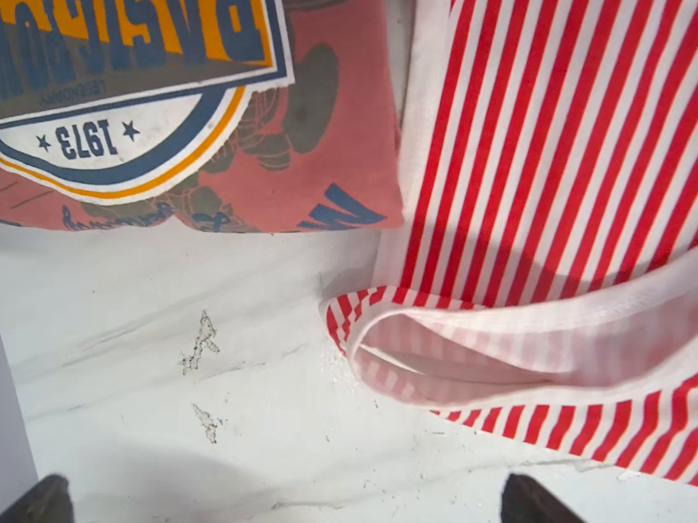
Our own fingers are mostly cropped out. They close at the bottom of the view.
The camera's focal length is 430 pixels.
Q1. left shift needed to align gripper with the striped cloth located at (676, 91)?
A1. nope

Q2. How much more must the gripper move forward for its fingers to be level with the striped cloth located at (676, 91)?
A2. 0.098 m

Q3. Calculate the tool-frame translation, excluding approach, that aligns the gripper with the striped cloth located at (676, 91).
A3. 0.139 m to the right, 0.069 m up

